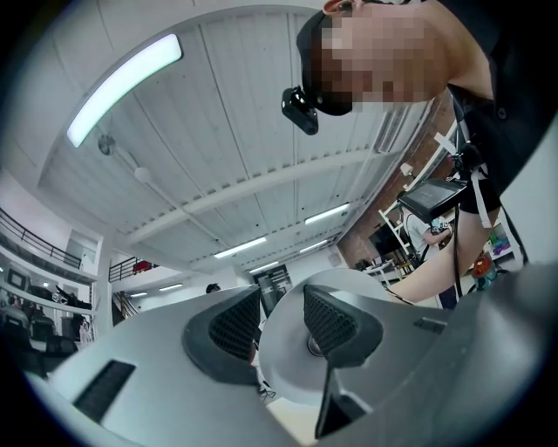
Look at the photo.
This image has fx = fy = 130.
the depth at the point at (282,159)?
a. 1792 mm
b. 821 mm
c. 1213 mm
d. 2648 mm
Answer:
a
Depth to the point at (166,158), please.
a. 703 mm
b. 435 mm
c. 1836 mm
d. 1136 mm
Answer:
d
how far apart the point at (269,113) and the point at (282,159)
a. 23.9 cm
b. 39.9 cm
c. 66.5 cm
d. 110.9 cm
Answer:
c
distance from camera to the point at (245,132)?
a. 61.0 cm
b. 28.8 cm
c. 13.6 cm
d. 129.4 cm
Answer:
d
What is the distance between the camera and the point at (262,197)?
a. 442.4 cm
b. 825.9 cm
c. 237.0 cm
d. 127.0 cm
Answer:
c
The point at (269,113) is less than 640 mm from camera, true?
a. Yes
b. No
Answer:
b
